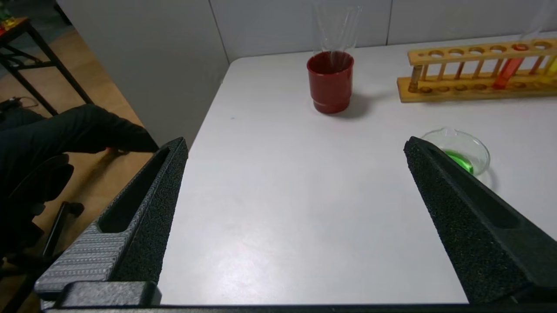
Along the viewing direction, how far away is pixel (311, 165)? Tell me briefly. About 45.1cm.
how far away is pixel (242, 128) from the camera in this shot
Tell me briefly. Somewhere near 54.0cm.
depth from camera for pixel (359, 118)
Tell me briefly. Roughly 50.2cm.
